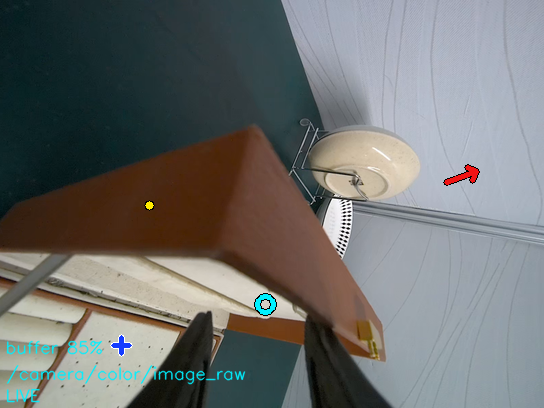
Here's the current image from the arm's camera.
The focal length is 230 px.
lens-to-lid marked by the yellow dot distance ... 5 centimeters
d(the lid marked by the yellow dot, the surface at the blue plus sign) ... 19 centimeters
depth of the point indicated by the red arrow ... 50 centimeters
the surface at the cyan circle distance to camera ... 20 centimeters
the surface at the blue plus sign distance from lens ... 18 centimeters
